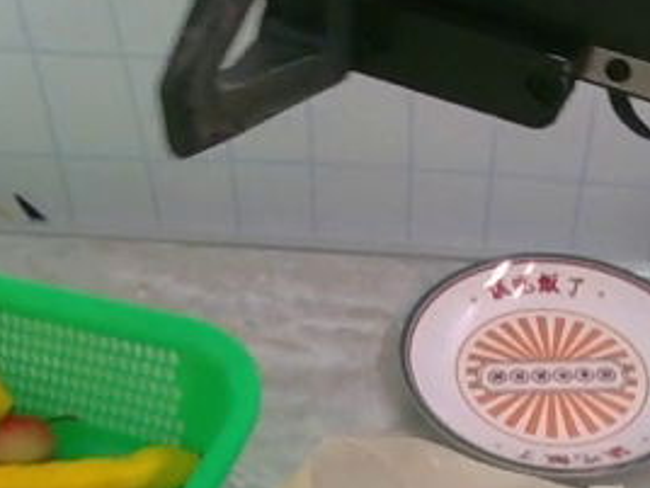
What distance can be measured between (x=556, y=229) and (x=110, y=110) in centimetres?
36.9

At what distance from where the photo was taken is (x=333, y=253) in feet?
2.405

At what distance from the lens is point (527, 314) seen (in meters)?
0.652

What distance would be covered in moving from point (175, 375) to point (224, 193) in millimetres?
296

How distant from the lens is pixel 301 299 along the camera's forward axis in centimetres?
68.9

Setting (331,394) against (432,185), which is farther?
(432,185)

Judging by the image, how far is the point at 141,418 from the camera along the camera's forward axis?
56.4 cm

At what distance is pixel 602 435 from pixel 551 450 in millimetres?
35

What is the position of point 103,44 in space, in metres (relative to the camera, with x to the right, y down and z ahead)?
(-0.165, -0.146, 0.749)

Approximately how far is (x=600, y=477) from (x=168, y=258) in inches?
14.31

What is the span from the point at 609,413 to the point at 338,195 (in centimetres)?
30.9

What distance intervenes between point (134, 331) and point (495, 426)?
8.83 inches

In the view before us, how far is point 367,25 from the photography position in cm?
22.2

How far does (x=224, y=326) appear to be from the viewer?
0.672 m

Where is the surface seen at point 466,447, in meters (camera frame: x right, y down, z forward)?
(0.085, 0.121, 0.552)

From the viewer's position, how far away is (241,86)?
17.9cm

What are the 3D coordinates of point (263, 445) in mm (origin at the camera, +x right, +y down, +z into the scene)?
(-38, 125, 584)

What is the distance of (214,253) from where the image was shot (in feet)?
2.422

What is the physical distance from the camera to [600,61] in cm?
20.7
